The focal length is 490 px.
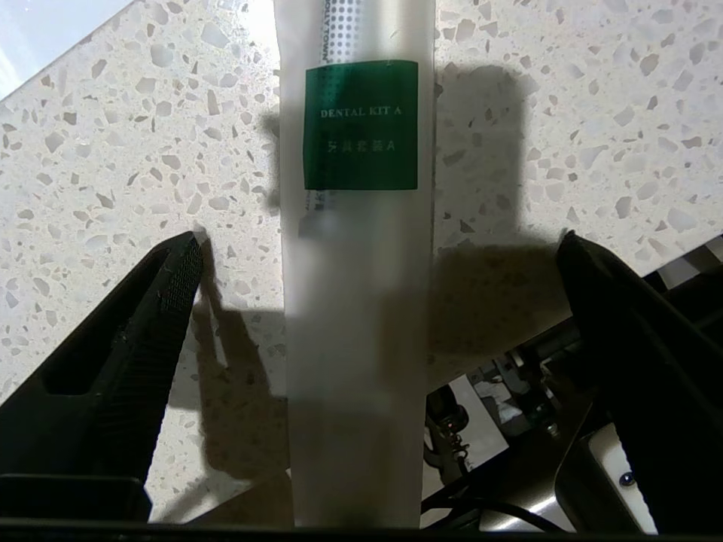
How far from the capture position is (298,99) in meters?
0.120

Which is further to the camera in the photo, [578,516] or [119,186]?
[578,516]

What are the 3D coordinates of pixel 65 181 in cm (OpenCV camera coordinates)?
(-8.0, -2.4, 12.8)

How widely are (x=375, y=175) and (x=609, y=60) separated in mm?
66

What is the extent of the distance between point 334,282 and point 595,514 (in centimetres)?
28.1

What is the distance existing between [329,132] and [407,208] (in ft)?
0.098

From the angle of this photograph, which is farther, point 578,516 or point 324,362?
point 578,516

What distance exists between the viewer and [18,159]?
12.7cm

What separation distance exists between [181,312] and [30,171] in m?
0.080

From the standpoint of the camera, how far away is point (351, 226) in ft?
0.294

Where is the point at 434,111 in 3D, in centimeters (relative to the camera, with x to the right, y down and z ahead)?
(1.7, -3.9, 12.0)

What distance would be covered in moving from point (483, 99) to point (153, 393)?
3.97 inches

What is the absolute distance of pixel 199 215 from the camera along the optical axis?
12.9 centimetres

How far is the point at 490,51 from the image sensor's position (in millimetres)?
121

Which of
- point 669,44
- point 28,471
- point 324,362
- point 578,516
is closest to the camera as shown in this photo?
point 28,471

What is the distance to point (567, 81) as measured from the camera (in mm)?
122

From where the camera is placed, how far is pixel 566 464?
0.296m

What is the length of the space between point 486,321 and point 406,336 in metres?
0.050

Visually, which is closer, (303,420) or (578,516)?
(303,420)

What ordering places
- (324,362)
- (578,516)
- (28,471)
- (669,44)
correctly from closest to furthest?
1. (28,471)
2. (324,362)
3. (669,44)
4. (578,516)

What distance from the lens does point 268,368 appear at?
0.137 metres

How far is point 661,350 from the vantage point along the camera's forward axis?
0.212 ft

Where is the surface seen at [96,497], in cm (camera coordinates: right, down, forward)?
(-2.5, 2.2, 4.5)
